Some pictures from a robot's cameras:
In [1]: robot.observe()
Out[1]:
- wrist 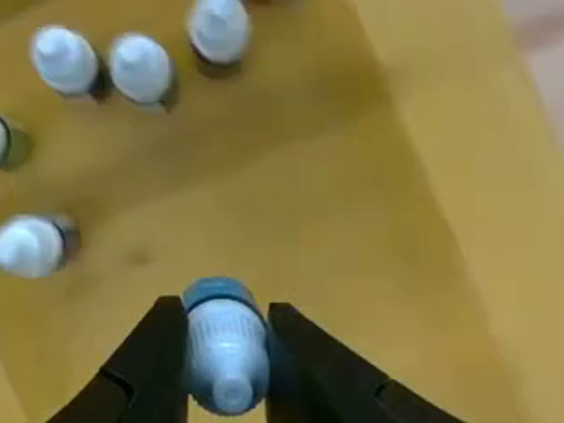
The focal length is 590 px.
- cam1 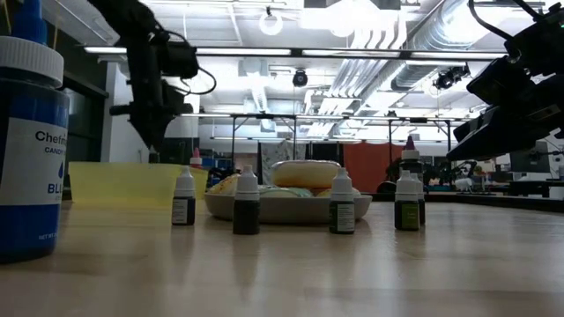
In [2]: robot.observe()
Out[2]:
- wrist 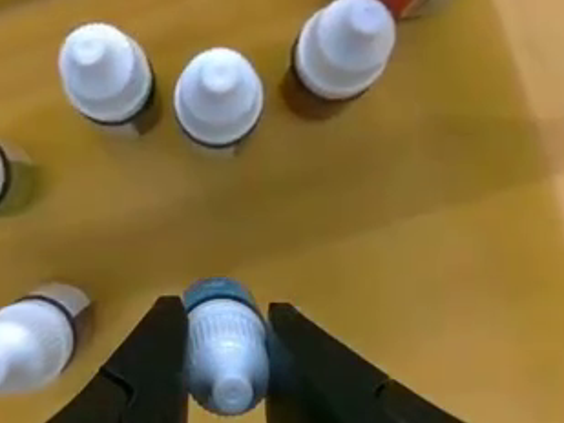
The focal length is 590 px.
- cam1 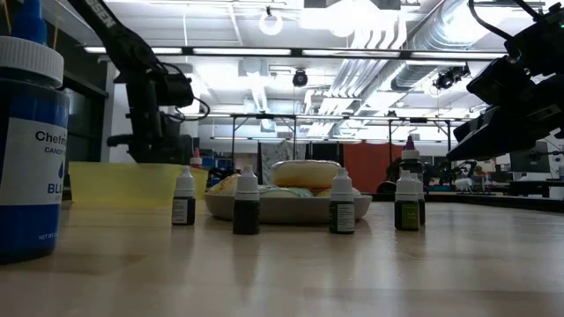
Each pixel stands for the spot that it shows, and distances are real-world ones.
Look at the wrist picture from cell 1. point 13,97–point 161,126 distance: 5.5 centimeters
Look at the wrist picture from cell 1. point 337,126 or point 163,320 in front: Point 163,320
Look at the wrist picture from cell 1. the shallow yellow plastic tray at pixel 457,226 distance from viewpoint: 21.5 centimeters
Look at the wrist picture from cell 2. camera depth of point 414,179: 15.6 centimeters
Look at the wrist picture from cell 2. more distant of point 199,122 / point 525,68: Point 525,68
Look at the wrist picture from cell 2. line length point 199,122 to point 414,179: 6.5 centimeters
